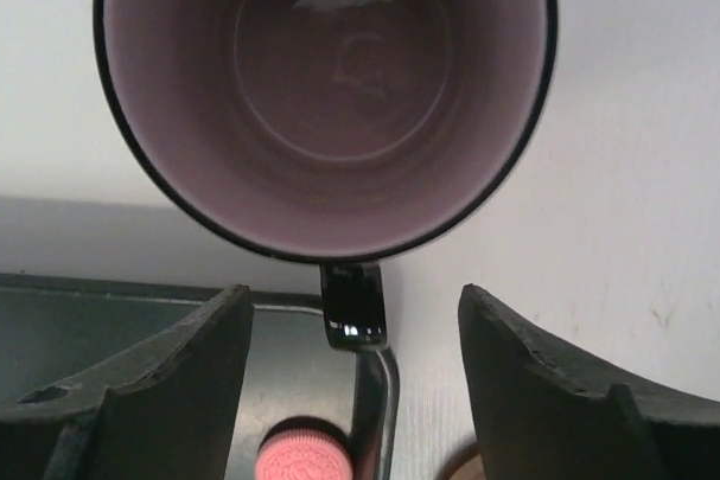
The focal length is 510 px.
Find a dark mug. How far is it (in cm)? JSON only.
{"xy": [326, 76], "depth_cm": 17.3}
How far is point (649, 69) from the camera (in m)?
0.177
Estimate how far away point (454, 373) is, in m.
0.219
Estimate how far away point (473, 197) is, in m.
0.104
